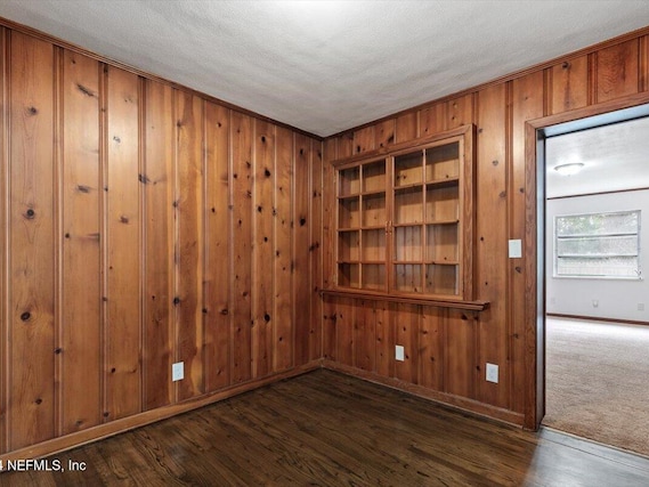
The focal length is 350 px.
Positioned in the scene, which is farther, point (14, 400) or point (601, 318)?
point (601, 318)

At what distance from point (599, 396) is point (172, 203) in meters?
3.88

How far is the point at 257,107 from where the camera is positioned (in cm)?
304

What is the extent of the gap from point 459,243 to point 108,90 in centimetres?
275

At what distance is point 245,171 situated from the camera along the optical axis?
310 centimetres

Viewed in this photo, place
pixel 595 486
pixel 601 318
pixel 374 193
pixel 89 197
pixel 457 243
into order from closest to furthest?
pixel 595 486, pixel 89 197, pixel 457 243, pixel 374 193, pixel 601 318

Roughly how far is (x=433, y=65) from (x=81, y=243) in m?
2.60

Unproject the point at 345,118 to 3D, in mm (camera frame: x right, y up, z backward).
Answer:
(194, 1189, -3285)

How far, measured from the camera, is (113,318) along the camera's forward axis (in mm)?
2321

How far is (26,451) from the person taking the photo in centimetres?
197

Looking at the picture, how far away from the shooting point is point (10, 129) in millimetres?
1975

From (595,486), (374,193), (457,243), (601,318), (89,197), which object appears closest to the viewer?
(595,486)

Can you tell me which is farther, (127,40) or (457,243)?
(457,243)

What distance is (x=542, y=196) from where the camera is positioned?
2.48m

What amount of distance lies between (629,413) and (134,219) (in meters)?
3.95

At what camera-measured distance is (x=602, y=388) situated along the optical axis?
318 centimetres

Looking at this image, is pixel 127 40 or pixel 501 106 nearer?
pixel 127 40

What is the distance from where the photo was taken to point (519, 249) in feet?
8.09

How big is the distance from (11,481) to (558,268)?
8688mm

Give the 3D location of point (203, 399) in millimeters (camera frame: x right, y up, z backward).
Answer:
(-960, -1241, -2756)

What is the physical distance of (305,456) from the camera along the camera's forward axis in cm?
207

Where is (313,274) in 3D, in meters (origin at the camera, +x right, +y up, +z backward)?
(-0.12, -0.33, -3.71)

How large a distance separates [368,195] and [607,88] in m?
1.99
